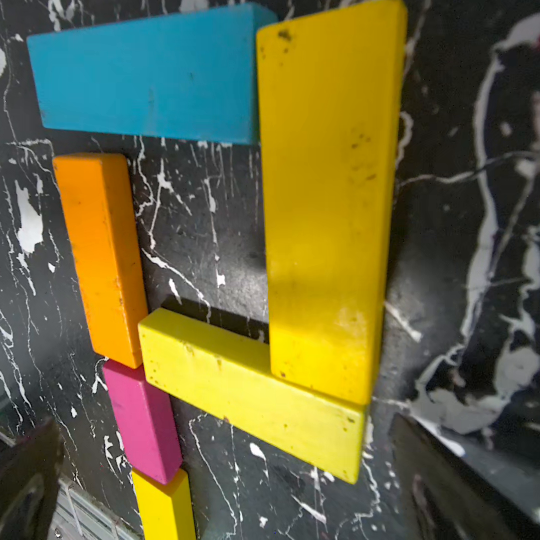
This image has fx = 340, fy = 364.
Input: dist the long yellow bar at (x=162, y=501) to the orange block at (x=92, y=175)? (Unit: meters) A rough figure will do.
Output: about 0.16 meters
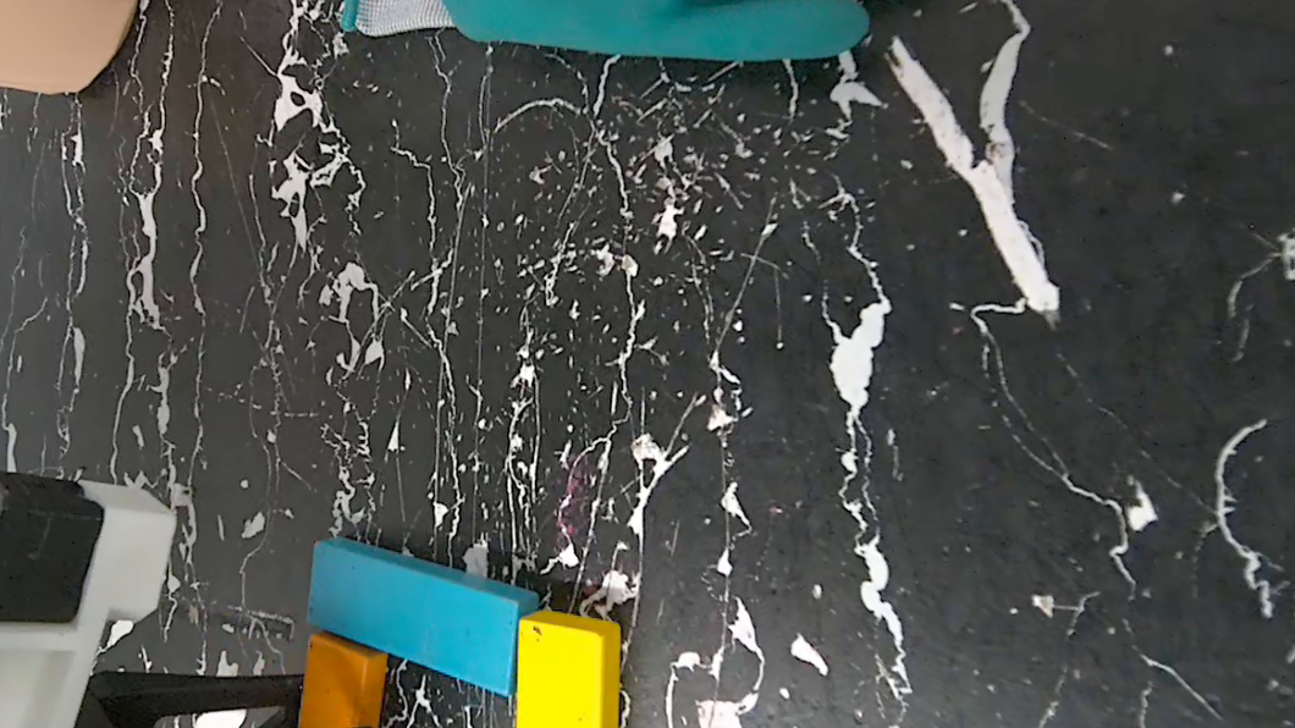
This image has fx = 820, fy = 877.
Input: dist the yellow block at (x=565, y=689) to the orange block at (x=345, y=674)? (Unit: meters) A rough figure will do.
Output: about 0.09 meters
